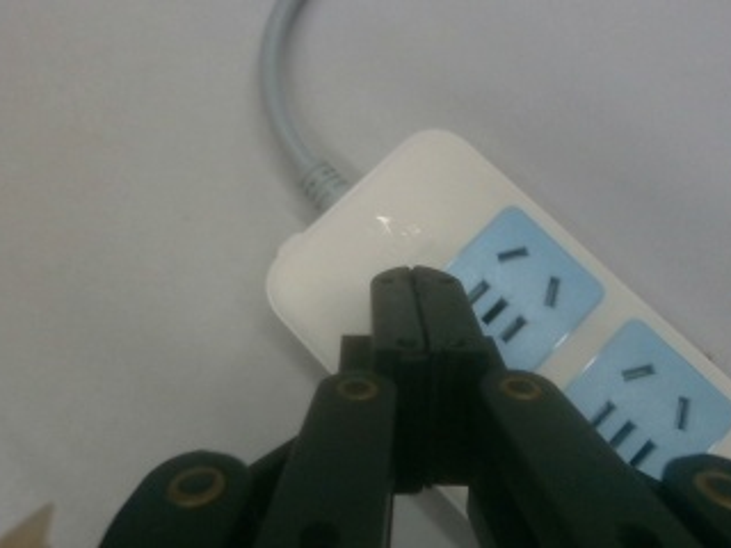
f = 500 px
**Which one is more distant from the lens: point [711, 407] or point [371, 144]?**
Of point [711, 407] and point [371, 144], the one sitting further away is point [371, 144].

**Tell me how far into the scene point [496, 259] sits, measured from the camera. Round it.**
Looking through the camera, point [496, 259] is about 13 cm away.

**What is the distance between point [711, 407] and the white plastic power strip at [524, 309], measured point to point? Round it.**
As the crow flies, point [711, 407] to the white plastic power strip at [524, 309] is 5 cm.

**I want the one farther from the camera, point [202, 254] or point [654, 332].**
Comparing how far point [202, 254] and point [654, 332] are from the camera, the farther is point [202, 254].

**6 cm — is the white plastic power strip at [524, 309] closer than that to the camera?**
nope

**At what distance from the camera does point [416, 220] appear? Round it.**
The depth of point [416, 220] is 13 cm.

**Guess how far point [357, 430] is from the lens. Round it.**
From where the picture was taken, point [357, 430] is about 6 cm away.

